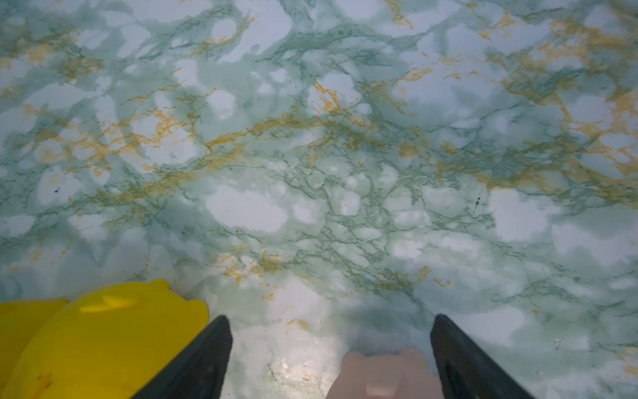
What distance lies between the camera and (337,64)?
8.84 inches

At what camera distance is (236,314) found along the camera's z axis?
0.226 meters

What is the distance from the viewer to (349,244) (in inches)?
8.41

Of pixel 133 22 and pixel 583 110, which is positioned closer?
pixel 583 110

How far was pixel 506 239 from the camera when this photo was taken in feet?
0.635

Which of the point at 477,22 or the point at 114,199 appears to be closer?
the point at 477,22

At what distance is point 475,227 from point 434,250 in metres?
0.038

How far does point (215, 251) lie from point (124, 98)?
0.190 meters

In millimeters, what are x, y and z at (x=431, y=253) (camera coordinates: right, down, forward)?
(98, 43, 202)

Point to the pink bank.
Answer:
(383, 378)

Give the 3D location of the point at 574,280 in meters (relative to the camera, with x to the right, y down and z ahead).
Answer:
(0.206, 0.061, 0.184)

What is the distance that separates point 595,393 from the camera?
0.178m

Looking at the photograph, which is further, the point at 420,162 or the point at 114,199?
the point at 114,199

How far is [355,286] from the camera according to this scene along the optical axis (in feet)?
0.692

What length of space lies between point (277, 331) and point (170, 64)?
280mm

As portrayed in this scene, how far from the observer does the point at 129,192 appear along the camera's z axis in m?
0.253

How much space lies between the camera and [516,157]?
0.642ft

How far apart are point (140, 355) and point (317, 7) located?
0.309m
